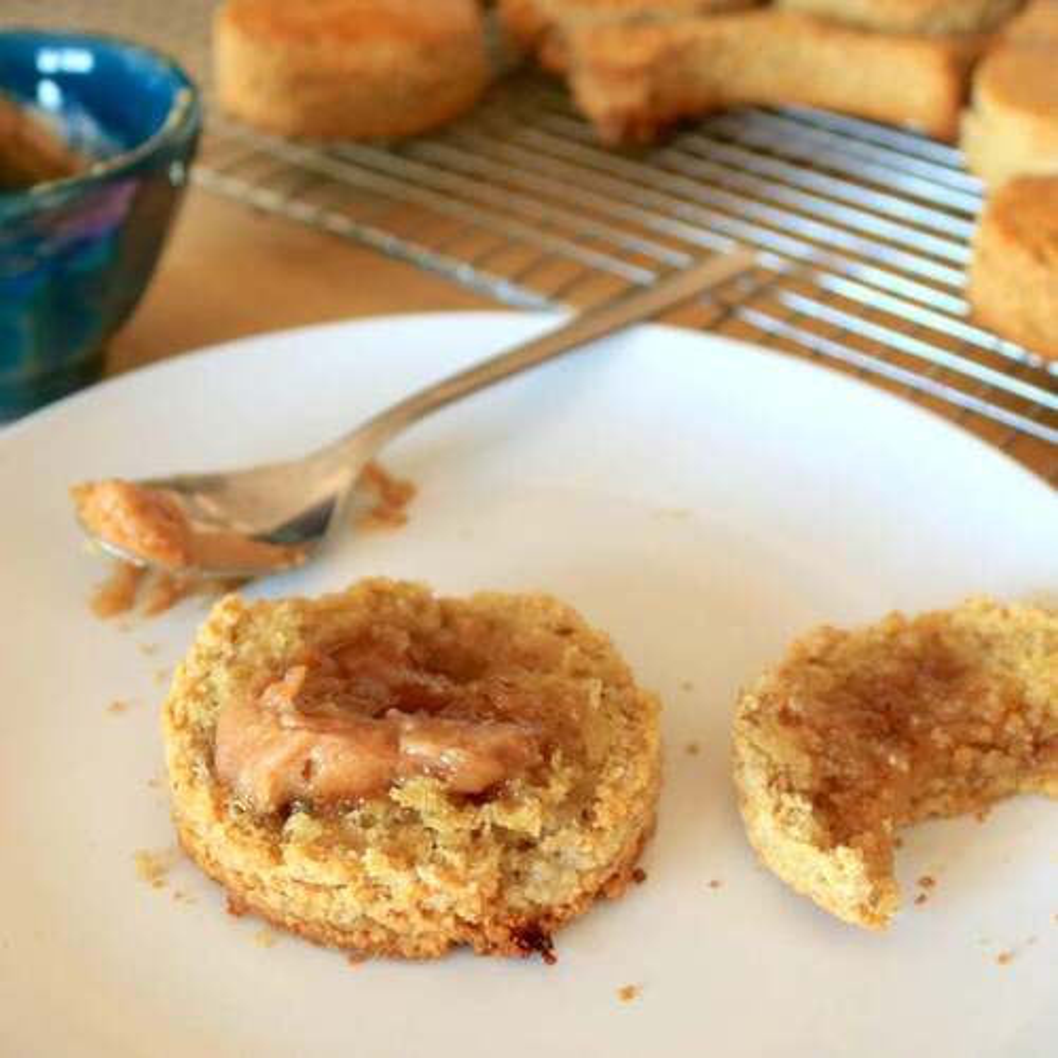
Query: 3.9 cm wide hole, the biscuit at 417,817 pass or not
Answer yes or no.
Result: no
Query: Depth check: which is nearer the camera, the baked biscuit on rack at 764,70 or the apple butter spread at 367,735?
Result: the apple butter spread
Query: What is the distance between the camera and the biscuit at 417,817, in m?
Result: 0.295 m
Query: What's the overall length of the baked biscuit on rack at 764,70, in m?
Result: 0.083 m
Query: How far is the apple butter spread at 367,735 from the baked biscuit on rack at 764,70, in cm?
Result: 23.9 cm
